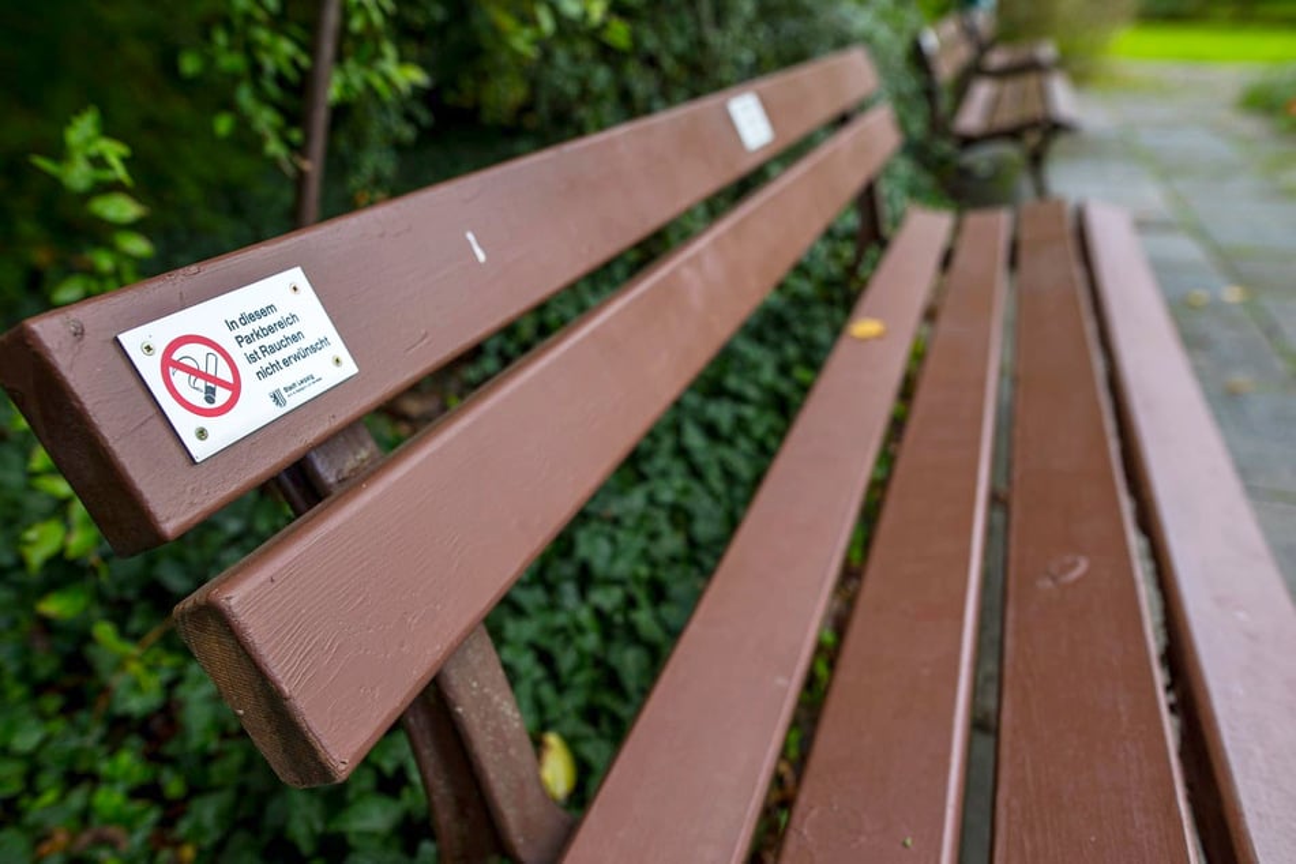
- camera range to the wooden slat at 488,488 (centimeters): 83
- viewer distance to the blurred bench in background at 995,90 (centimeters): 474
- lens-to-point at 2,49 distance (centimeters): 264
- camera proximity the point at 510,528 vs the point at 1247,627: point at 510,528
